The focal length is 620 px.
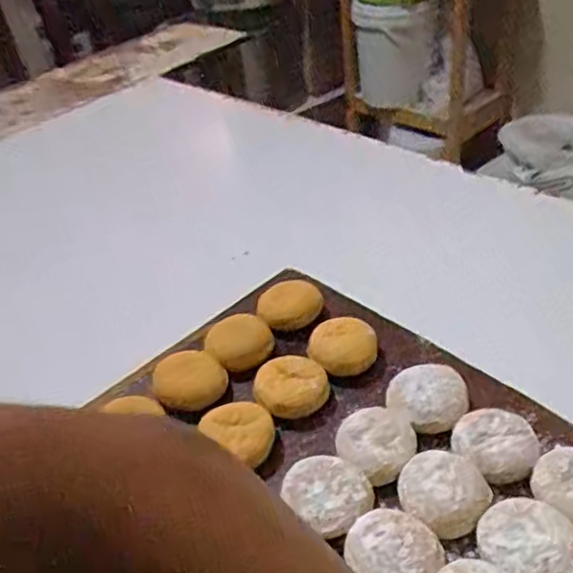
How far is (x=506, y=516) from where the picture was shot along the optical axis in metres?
0.59

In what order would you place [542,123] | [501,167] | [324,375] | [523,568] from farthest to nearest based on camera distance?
[501,167] → [542,123] → [324,375] → [523,568]

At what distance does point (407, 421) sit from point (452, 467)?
0.08 metres

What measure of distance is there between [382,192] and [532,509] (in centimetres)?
73.2

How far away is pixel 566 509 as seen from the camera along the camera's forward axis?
0.59 metres

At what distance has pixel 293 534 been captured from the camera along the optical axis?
23.1 centimetres

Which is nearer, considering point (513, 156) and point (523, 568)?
point (523, 568)

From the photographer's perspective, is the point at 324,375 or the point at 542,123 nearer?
the point at 324,375

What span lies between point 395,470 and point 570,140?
5.404 ft

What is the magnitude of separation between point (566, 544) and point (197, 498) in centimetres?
45.2

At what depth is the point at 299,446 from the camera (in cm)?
71.8

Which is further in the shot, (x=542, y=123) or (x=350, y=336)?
(x=542, y=123)

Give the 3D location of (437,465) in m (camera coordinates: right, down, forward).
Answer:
(0.156, 0.185, 0.633)

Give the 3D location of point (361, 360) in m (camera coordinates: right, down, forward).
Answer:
(0.102, 0.101, 0.836)

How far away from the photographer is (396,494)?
65.3cm

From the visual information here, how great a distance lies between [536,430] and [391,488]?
0.580 ft

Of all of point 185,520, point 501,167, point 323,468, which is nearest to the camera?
point 185,520

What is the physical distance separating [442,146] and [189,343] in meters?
1.79

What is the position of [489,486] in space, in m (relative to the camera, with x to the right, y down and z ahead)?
(0.207, 0.204, 0.622)

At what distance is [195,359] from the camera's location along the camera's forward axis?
0.77 metres

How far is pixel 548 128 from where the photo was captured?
1934 mm

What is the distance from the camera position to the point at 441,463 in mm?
635

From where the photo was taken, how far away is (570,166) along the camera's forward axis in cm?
202.0
